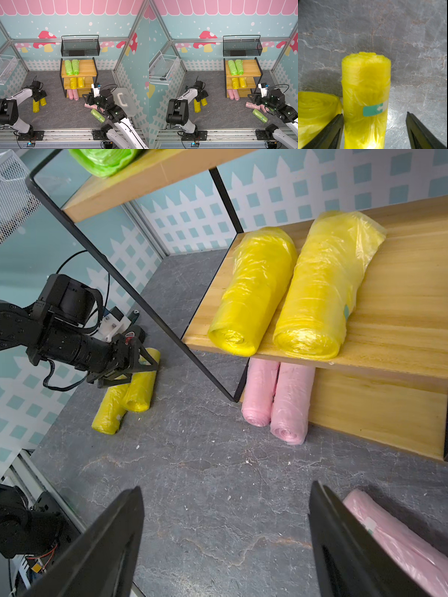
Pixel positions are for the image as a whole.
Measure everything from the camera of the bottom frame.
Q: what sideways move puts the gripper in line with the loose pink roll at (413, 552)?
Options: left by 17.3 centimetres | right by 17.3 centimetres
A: right by 17.3 centimetres
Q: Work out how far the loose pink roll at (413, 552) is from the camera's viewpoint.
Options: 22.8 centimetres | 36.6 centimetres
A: 22.8 centimetres
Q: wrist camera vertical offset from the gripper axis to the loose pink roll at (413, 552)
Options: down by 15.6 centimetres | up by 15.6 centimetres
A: down by 15.6 centimetres
